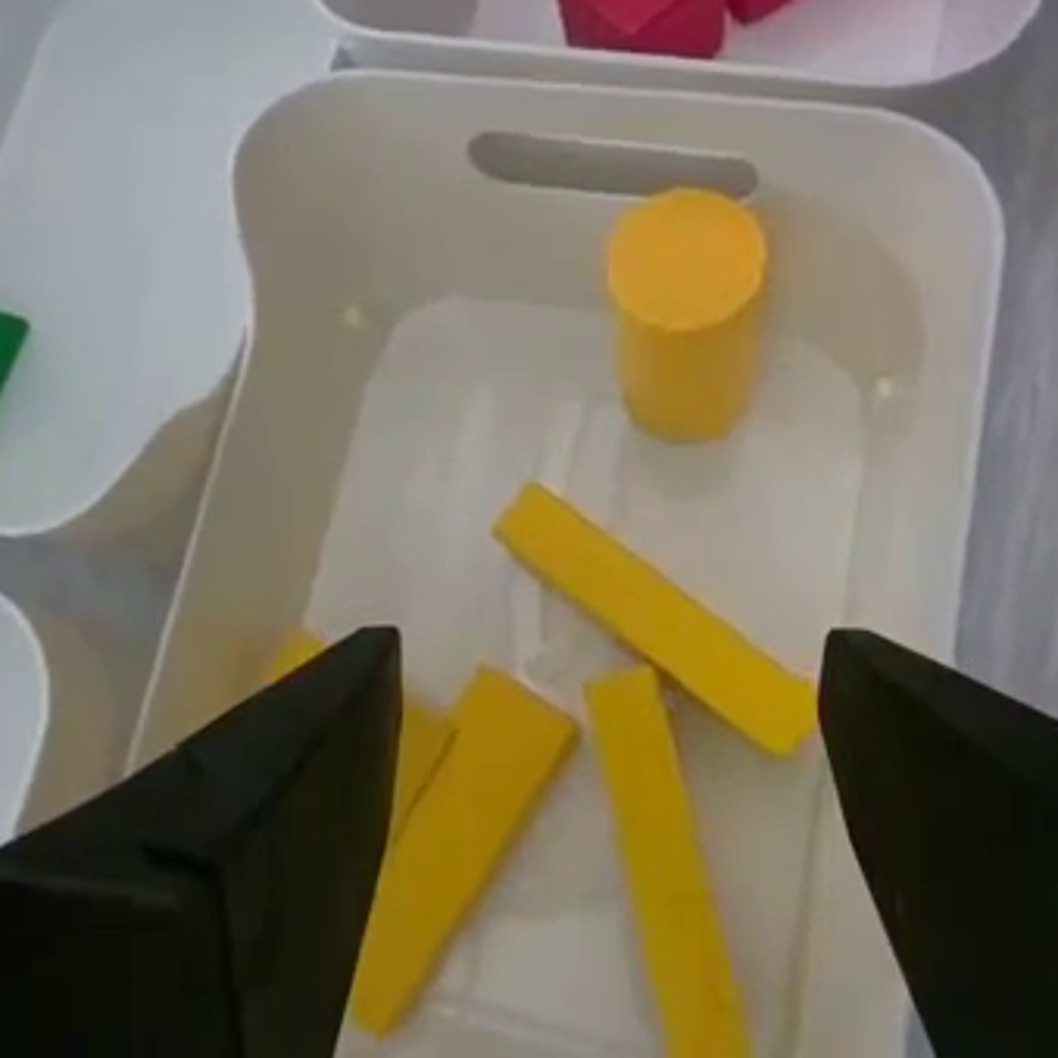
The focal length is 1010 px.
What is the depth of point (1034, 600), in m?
0.22
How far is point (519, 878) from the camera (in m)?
0.22
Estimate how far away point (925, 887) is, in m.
0.08
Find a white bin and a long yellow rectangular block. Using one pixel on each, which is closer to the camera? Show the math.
White bin: pixel (435, 188), depth ≈ 21.6 cm
Long yellow rectangular block: pixel (691, 975), depth ≈ 19.2 cm
Compare the depths: 19.2 < 21.6
Answer: long yellow rectangular block
